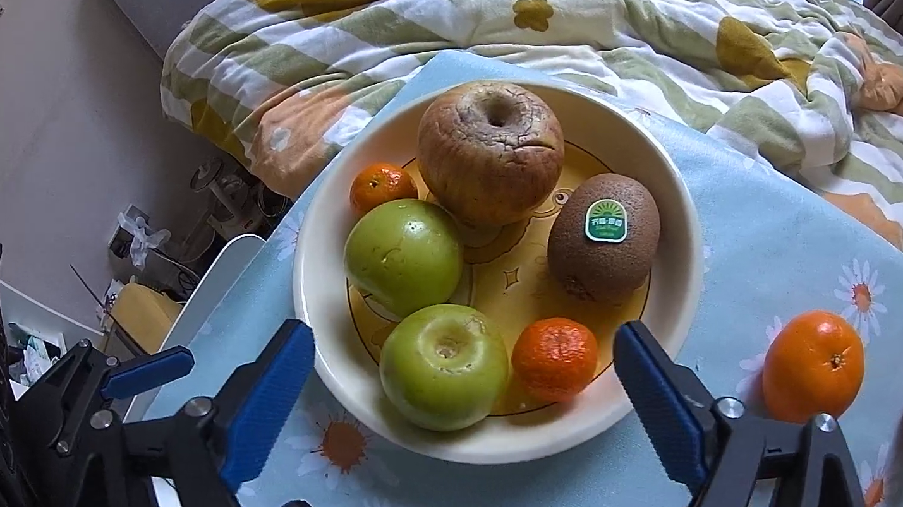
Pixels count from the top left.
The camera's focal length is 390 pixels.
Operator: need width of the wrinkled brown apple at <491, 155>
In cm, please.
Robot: 6.7 cm.
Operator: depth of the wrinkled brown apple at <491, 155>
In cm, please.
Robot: 15.6 cm.
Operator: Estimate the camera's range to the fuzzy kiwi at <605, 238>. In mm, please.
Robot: 151 mm.
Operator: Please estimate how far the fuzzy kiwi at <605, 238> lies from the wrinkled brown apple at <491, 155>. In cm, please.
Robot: 5.8 cm.
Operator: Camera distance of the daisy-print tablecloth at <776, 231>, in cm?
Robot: 17.2 cm.
